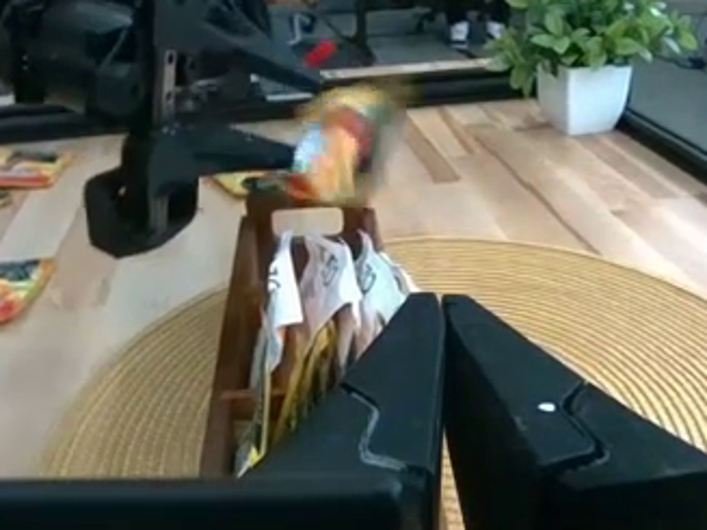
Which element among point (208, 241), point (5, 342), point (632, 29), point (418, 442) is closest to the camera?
point (418, 442)

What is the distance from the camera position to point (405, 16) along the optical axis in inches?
186.21

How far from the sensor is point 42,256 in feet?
1.623

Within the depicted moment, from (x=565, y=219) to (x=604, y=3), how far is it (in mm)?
220

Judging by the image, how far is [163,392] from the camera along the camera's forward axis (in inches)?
14.16

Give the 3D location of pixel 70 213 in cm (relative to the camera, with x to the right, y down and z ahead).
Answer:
(-21.8, -4.1, 55.4)

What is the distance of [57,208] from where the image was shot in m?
0.563

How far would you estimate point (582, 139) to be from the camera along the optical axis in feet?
2.110

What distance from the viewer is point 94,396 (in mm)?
359

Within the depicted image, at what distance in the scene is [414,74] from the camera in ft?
2.528

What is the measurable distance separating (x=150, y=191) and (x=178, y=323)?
0.351 feet

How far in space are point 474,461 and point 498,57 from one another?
609 mm

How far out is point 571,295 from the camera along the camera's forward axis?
1.364 feet

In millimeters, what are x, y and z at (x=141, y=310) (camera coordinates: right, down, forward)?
(-125, 26, 427)

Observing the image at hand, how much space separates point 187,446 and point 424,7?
187.74 inches

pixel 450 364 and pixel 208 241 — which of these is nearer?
pixel 450 364

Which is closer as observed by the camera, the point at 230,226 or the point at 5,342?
the point at 5,342
